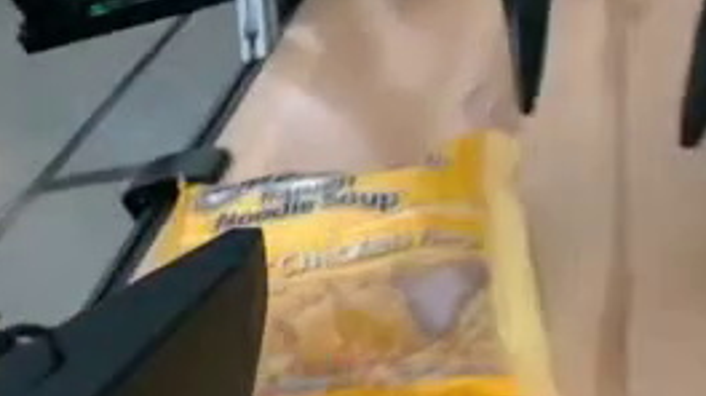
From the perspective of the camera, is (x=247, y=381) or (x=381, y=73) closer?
(x=247, y=381)

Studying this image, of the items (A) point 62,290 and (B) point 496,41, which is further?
(A) point 62,290

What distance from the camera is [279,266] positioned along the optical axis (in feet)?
0.983

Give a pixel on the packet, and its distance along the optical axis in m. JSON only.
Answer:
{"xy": [357, 292], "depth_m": 0.287}

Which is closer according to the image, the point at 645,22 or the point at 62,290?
the point at 645,22

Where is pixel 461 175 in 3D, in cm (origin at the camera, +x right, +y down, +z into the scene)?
(4.1, -0.9, 32.2)

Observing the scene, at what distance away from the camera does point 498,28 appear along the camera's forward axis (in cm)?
47.2

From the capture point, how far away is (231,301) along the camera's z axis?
0.305 ft

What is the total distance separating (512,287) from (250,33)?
0.326 meters

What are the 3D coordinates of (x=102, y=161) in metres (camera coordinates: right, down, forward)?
(-0.724, -0.111, 2.576)

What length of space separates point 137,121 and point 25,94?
0.797 metres

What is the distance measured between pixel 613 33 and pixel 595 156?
102 mm

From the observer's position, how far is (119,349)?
0.074m

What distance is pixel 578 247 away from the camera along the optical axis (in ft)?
1.042

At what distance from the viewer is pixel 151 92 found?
283.9 cm

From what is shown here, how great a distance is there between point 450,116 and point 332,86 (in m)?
0.096

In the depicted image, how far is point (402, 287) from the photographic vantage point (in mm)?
291

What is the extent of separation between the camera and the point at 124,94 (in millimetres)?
2927
